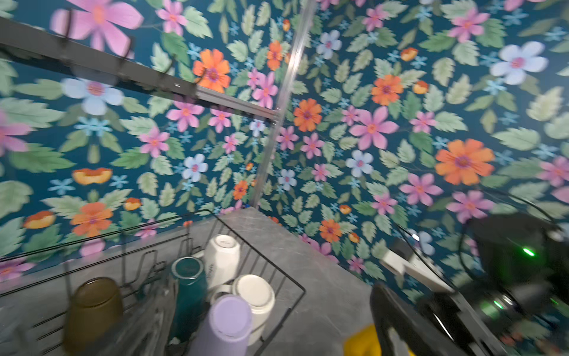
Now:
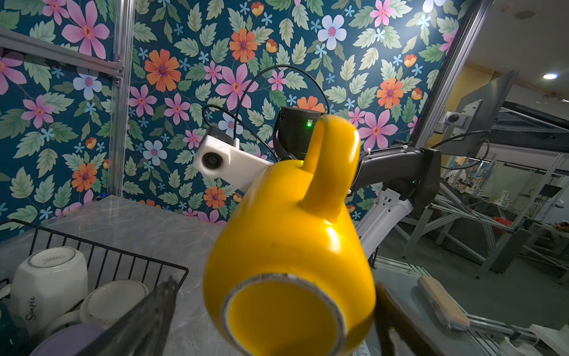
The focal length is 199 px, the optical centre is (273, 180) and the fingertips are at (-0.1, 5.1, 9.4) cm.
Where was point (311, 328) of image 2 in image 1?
out of view
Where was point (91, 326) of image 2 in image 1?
[244, 303]
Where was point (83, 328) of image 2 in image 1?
[241, 302]
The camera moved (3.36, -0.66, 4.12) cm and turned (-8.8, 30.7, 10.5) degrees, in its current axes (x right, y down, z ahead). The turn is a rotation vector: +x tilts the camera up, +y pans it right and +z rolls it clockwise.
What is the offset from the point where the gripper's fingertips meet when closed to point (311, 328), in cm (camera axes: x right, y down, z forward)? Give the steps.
Same point in image 1: out of view, so can't triangulate
Estimated depth ≈ 7.7 cm
Right of the camera ≈ 1.5 cm
Down from the camera ≈ 5.4 cm
Offset = (right, down, depth) - fingertips = (1.5, 5.4, 7.7) - (-0.1, 5.1, 9.4) = (1.6, 0.3, -1.7) cm
Between the fingers? yes
